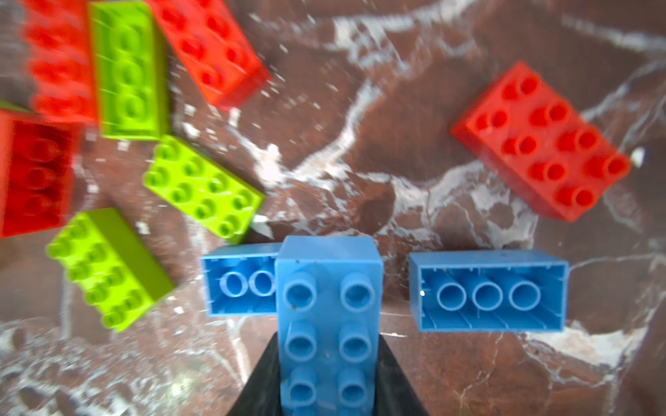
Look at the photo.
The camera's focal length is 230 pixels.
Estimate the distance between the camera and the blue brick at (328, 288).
7.0 centimeters
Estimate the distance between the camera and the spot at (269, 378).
6.8 centimeters
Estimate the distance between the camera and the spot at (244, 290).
12.3 centimeters
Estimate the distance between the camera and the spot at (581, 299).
12.6 centimeters
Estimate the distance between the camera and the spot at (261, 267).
12.3 centimeters
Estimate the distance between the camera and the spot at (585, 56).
11.2 centimeters
